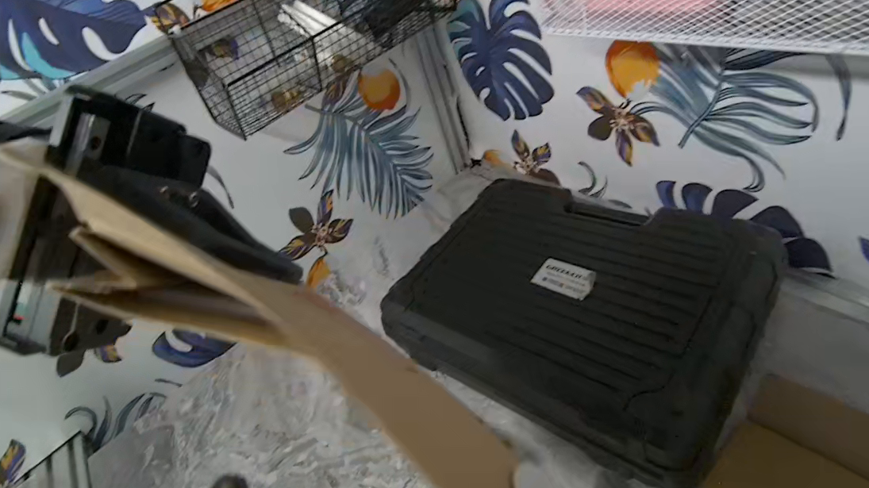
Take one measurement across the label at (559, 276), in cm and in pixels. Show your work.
Actual span ~ 6.1 cm
Edges: (538, 269), (592, 288)
Span in pixels = sqrt((592 - 538)**2 + (288 - 269)**2) = 57 px
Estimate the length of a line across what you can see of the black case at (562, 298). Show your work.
Actual span ~ 36.7 cm
Edges: (433, 244), (749, 376)
Span in pixels = sqrt((749 - 433)**2 + (376 - 244)**2) = 342 px
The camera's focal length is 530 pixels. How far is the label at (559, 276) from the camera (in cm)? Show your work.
Distance from the camera = focal length * actual span / span in pixels = 530 * 6.1 / 57 = 56.7 cm
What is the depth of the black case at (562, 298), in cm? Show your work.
Distance from the camera = focal length * actual span / span in pixels = 530 * 36.7 / 342 = 56.9 cm
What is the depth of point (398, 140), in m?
0.95
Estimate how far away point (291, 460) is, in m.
0.61
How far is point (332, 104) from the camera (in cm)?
86.0
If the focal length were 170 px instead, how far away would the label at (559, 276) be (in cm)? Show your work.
Distance from the camera = focal length * actual span / span in pixels = 170 * 6.1 / 57 = 18.2 cm
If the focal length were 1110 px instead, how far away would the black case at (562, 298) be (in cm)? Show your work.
Distance from the camera = focal length * actual span / span in pixels = 1110 * 36.7 / 342 = 119.1 cm
